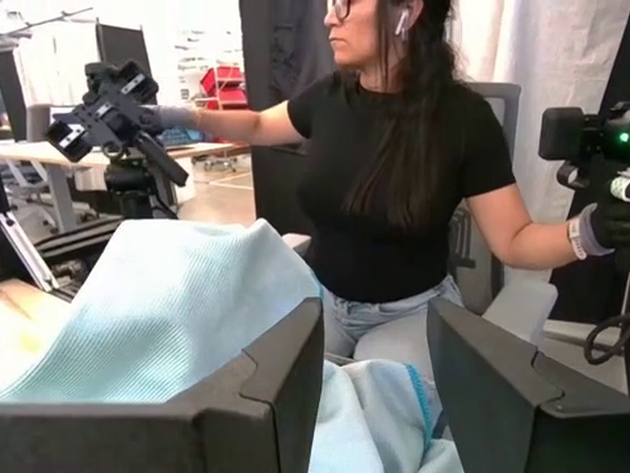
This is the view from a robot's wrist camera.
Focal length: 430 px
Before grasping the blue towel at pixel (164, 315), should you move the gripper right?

No

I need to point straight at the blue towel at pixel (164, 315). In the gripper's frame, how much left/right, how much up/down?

Left 7.7 centimeters; down 2.7 centimeters

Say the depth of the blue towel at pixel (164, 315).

16.3 centimeters

